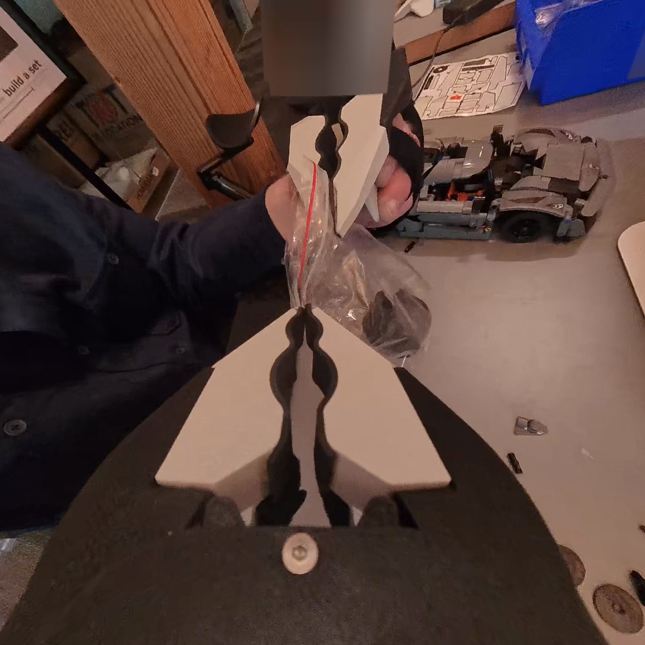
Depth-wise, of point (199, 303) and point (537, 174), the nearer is point (537, 174).
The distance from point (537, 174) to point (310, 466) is 370 mm.
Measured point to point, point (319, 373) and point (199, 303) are 406 mm apart.
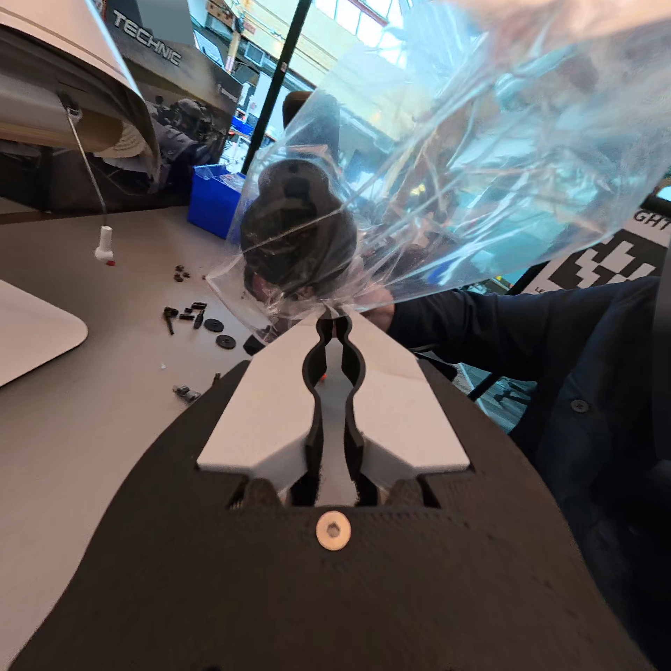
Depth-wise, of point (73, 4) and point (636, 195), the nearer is point (636, 195).
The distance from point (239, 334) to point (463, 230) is 326 mm.
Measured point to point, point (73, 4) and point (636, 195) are 271 mm apart.
